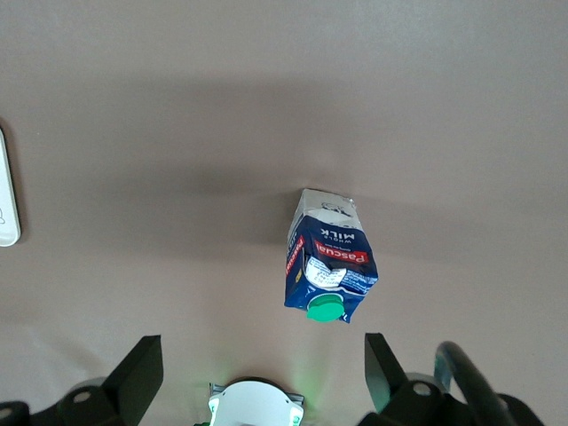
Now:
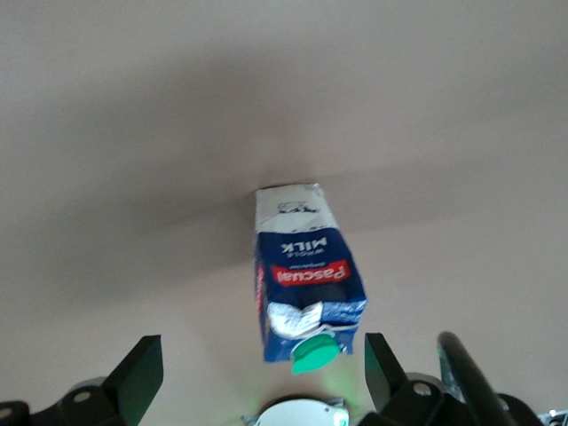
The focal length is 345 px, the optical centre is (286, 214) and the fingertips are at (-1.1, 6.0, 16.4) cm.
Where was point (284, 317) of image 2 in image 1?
[318, 270]
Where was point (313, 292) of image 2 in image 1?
[340, 263]
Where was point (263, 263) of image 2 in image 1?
[305, 235]
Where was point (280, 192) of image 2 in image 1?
[323, 195]
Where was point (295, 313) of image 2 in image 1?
[326, 270]
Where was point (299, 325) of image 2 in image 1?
[326, 279]
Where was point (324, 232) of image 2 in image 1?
[353, 231]
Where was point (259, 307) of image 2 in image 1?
[289, 268]
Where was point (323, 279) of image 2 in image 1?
[348, 259]
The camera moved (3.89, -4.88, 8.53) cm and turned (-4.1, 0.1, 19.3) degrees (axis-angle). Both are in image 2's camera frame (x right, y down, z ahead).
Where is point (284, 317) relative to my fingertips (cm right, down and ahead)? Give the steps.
In image 1: (318, 270)
Lens distortion: small
Without the rotation = (318, 270) rotated by (4.1, -0.1, -19.3) degrees = (330, 232)
Disparity in y = 232 - 317 = -85 px
Pixels from centre = 232 - 214 = 18 px
Depth = (focal length × move down - pixels from centre × move ahead) / disparity = (345 × (-4.88) - 18 × 8.53) / (-85) = (-1683.6 - 153.54) / (-85) = -1837.14 / (-85) = 21.6 cm
Right of the camera = (x - centre x) × depth / focal length = (284 - 286) × 21.6 / 345 = -0.1 cm
Down from the camera = (y - centre y) × depth / focal length = (317 - 214) × 21.6 / 345 = 6.4 cm
Offset = (right, down, depth) - fingertips = (-0.1, 6.4, 21.6) - (-1.1, 6.0, 16.4) = (1.0, 0.4, 5.2) cm
Between the fingers? no
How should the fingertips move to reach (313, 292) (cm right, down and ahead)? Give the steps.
In image 1: (340, 263)
Lens distortion: small
Without the rotation = (340, 263) rotated by (4.1, -0.1, -19.3) degrees = (348, 218)
Disparity in y = 218 - 292 = -74 px
Pixels from centre = 218 - 214 = 4 px
Depth = (focal length × move down - pixels from centre × move ahead) / disparity = (345 × (-4.88) - 4 × 8.53) / (-74) = (-1683.6 - 34.12) / (-74) = -1717.72 / (-74) = 23.2 cm
Right of the camera = (x - centre x) × depth / focal length = (313 - 286) × 23.2 / 345 = 1.8 cm
Down from the camera = (y - centre y) × depth / focal length = (292 - 214) × 23.2 / 345 = 5.2 cm
Offset = (right, down, depth) - fingertips = (1.8, 5.2, 23.2) - (-1.1, 6.0, 16.4) = (2.9, -0.8, 6.8) cm
Between the fingers? no
